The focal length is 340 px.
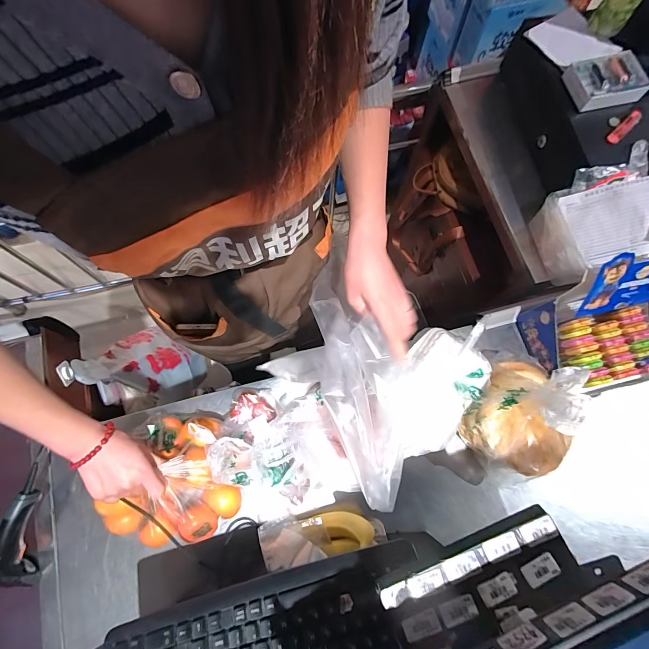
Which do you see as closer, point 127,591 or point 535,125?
point 127,591

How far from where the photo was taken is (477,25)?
1.138 meters

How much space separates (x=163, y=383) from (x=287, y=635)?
2.370 feet

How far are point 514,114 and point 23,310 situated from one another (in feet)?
6.684

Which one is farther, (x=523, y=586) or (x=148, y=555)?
(x=148, y=555)

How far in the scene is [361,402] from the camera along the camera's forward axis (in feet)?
1.339

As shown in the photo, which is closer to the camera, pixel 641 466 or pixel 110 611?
pixel 110 611

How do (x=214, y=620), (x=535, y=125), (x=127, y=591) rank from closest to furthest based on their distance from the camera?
(x=214, y=620) < (x=127, y=591) < (x=535, y=125)

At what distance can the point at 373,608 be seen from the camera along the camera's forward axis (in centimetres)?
37.5

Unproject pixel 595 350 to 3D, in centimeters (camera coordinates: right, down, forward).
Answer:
(45.9, 4.7, 60.9)

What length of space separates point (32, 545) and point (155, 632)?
1.096 feet

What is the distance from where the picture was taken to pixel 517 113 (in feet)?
2.837

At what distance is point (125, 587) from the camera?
52.2 centimetres

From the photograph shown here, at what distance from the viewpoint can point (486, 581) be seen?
339 mm

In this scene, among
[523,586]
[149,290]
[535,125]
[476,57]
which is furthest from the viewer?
[476,57]

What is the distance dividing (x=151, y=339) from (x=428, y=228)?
0.949m

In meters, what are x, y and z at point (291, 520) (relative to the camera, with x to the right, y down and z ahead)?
(-0.055, 0.315, 0.521)

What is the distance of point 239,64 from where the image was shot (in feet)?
0.614

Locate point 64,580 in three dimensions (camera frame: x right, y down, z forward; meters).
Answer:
(-0.444, 0.436, 0.524)

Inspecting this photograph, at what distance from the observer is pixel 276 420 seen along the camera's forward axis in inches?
20.69

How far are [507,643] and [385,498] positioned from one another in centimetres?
14.2

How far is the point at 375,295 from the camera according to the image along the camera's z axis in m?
0.440

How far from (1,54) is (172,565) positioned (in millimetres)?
674
